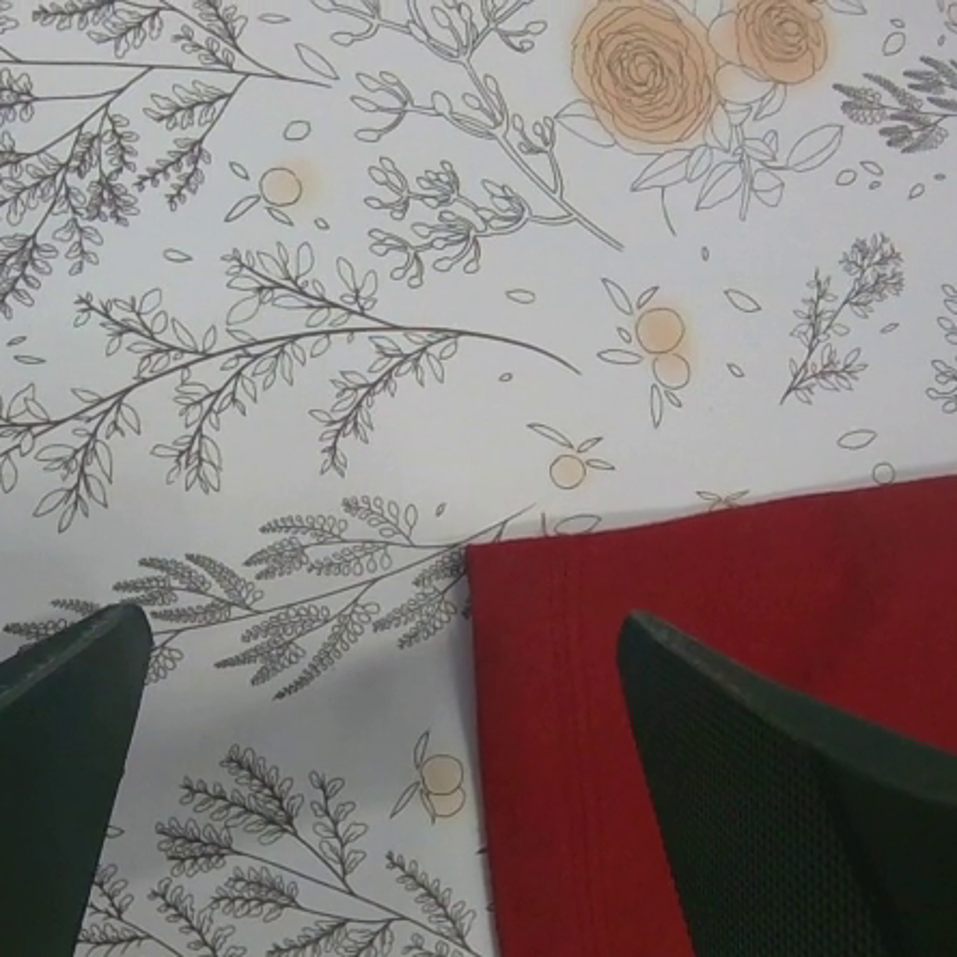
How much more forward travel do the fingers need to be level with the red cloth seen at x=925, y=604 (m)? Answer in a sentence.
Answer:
Projected onto the approach axis, the distance from the fingertips to the red cloth seen at x=925, y=604 comes to 0.04 m.
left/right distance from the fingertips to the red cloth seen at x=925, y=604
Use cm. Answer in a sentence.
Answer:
Measured left/right from the fingertips, the red cloth seen at x=925, y=604 sits 14 cm to the right.
